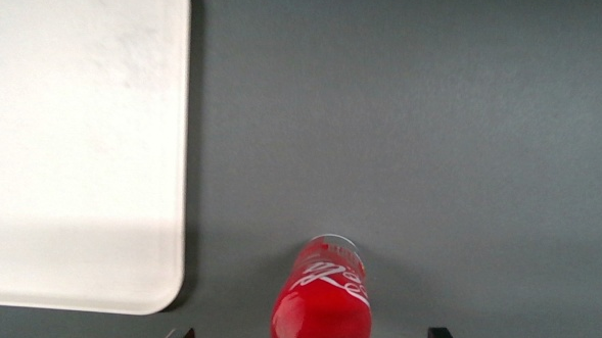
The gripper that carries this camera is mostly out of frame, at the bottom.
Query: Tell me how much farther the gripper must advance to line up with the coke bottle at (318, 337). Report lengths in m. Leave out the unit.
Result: 0.005
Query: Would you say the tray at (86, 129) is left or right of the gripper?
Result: left
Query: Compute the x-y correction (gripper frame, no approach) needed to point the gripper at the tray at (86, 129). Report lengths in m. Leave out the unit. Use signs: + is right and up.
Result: (-0.180, 0.089)
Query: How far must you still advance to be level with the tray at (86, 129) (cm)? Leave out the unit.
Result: 15.7
